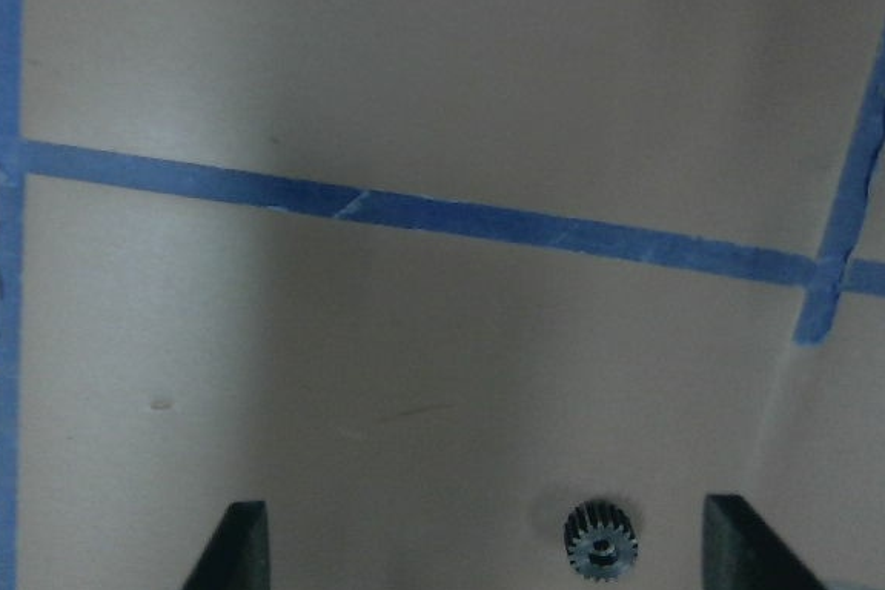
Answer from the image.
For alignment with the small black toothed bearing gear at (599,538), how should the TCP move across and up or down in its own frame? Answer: 0.040 m to the right, 0.034 m down.
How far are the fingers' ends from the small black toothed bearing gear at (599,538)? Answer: 0.076 m.
